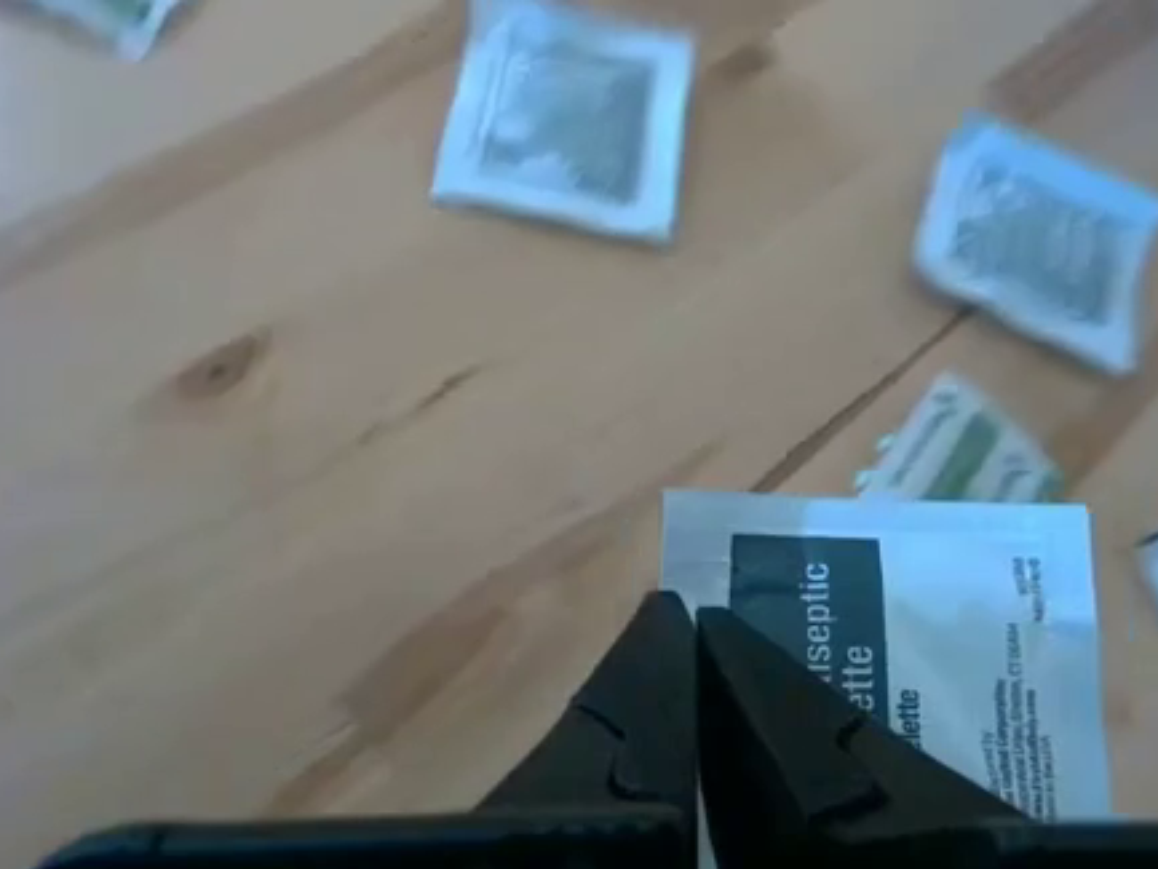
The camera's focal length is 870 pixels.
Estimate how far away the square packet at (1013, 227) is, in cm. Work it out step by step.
Real span ≈ 5.7 cm
Endpoints: (932, 190), (1141, 286)
Apparent span = √((1141 − 932)² + (286 − 190)²) = 230 px
Depth = focal length × real span / apparent span = 870 × 5.7 / 230 = 21.6 cm
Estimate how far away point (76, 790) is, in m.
0.130
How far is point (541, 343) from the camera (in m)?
0.173
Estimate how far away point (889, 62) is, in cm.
22.4
